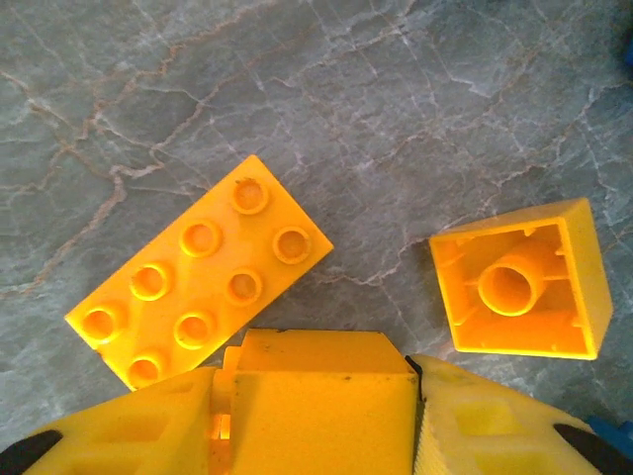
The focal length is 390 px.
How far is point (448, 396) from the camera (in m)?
0.072
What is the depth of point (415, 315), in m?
0.112
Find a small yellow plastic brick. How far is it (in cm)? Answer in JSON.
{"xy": [521, 276], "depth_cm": 9.8}
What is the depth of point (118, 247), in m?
0.106
